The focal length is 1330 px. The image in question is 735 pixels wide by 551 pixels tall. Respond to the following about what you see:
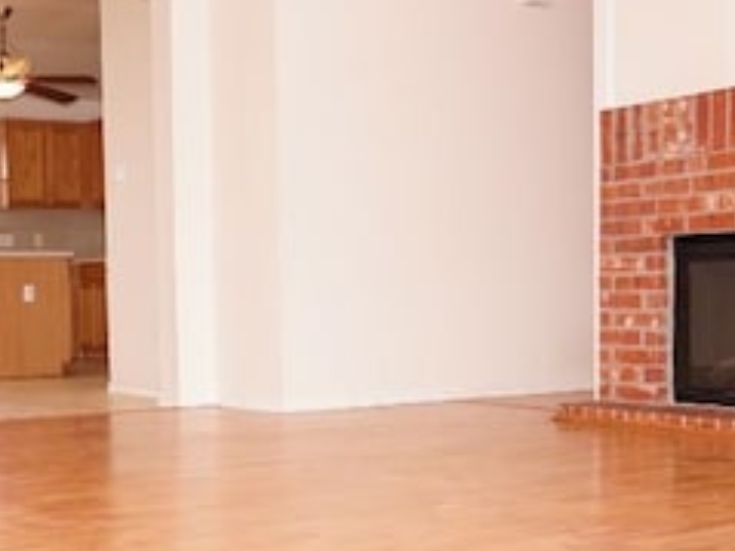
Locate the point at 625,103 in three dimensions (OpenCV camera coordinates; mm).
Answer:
(1073, -716, 5921)

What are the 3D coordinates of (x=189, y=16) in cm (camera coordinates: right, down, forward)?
(-85, -121, 636)

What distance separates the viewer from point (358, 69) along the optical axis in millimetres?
6230

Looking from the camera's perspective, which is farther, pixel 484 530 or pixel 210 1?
pixel 210 1

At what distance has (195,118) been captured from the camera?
6.36 metres

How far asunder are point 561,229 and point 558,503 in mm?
3780

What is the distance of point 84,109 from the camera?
1095cm

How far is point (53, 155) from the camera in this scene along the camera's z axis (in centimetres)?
1067

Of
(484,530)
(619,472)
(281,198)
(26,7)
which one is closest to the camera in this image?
(484,530)

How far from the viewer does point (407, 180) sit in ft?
21.0

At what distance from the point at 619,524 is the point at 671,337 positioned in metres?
2.82

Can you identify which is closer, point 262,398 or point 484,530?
point 484,530

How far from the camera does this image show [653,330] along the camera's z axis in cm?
575

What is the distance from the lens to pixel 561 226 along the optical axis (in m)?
6.99

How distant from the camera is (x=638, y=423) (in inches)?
207

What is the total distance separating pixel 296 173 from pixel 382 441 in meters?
1.69

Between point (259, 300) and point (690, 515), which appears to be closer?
point (690, 515)

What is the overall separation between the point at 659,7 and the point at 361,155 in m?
1.41

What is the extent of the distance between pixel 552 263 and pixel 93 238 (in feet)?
17.7

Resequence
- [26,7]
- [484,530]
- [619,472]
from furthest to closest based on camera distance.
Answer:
[26,7]
[619,472]
[484,530]

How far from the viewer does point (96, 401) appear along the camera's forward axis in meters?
6.68

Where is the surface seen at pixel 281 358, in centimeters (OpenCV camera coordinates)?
(-39, 37, 596)

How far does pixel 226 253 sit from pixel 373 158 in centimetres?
81
